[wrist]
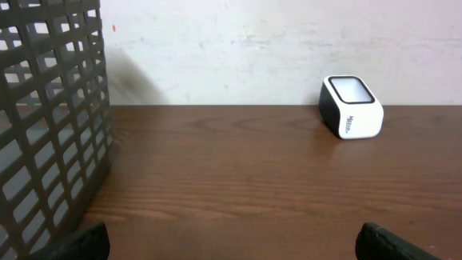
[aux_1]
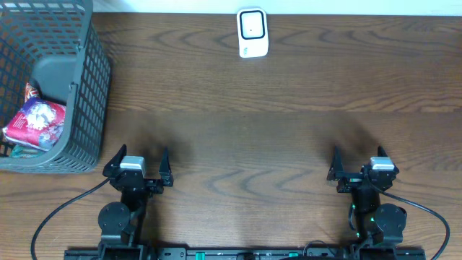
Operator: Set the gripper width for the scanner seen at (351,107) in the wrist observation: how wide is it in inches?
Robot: Approx. 4.7 in
